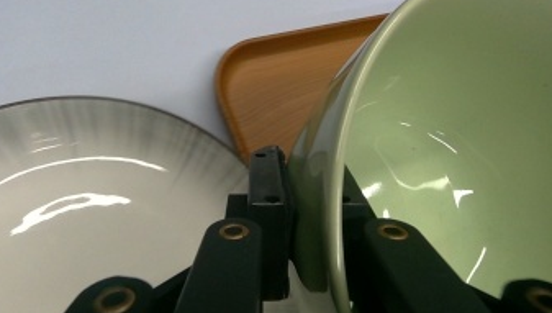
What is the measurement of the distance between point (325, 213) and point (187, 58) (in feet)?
0.534

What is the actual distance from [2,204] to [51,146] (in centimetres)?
3.2

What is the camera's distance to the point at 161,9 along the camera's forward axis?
0.695 ft

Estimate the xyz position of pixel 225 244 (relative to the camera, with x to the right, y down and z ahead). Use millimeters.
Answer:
(-10, 17, 68)

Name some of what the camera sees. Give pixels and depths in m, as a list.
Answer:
- plate [33, 233]: 0.151 m

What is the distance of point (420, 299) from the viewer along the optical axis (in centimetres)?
5.5

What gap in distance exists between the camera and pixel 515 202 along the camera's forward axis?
167mm

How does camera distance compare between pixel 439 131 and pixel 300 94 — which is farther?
pixel 300 94

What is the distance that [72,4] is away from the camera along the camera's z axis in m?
0.193

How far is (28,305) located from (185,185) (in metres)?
0.082

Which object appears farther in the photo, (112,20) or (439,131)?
(112,20)

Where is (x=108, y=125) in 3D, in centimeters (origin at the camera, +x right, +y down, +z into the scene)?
(-7.9, -1.5, 16.3)

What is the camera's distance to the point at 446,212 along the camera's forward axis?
0.560 feet

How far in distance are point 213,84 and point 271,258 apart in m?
0.147

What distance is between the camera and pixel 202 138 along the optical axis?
16.4cm

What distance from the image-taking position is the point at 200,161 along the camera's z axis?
0.554ft

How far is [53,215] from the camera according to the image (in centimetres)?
15.5

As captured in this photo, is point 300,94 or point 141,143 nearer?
point 141,143
